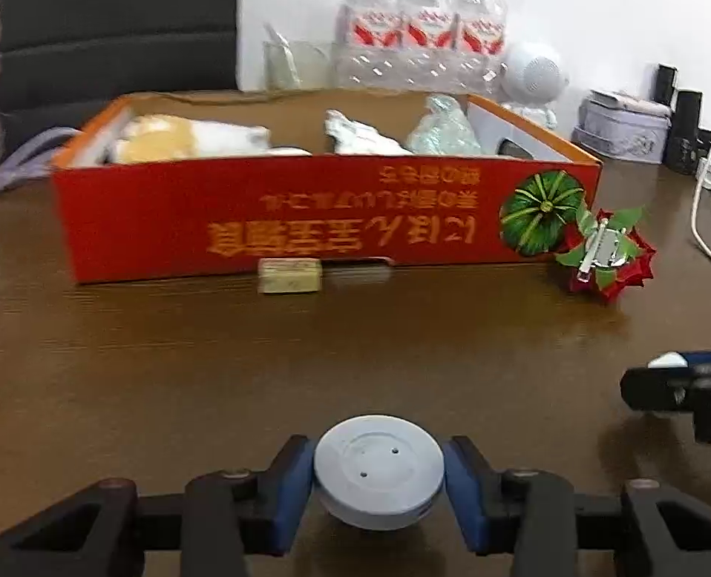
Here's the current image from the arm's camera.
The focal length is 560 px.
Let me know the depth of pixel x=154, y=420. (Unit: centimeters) Estimated at 21 centimeters.
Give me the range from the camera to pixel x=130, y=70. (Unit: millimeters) Pixel x=130, y=70 sits about 478 millimeters away.
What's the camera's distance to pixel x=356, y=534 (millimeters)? I'd say 168 millimeters.
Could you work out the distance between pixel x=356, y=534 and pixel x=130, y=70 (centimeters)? That's roughly 48 centimeters.
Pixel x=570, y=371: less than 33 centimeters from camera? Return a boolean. True
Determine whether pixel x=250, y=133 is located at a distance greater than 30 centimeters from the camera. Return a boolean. True
